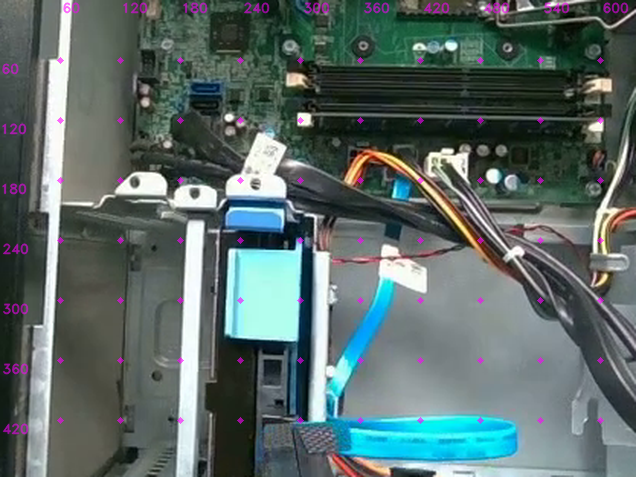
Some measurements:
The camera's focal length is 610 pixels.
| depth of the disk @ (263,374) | 18.0 cm |
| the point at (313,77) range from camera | 30.8 cm |
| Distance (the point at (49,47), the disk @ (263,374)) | 11.3 cm |
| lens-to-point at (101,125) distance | 26.6 cm |
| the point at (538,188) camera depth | 32.2 cm |
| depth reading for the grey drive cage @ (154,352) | 32.6 cm |
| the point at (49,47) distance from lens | 16.5 cm |
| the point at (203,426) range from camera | 18.0 cm |
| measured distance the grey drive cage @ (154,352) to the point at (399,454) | 19.0 cm |
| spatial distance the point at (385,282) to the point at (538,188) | 11.1 cm |
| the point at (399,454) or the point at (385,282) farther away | the point at (385,282) |
